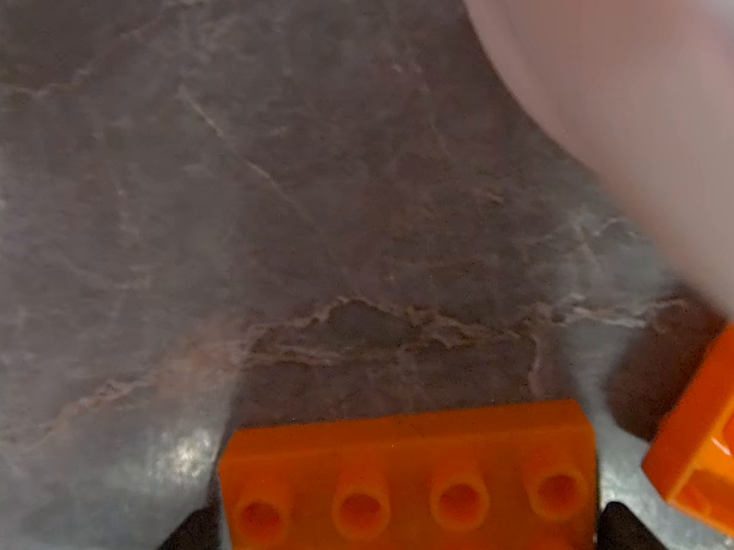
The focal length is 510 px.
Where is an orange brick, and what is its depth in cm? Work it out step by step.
Location: (411, 512)
Edge pixels: (231, 535), (596, 501)
Size in pixels = √((596 − 231)² + (535 − 501)²) = 367 px
Actual size ≈ 6.1 cm
Distance = focal length × actual size ÷ size in pixels = 510 × 6.1 ÷ 367 = 8.5 cm
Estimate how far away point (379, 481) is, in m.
0.082
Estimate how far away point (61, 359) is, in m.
0.091
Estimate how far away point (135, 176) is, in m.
0.085
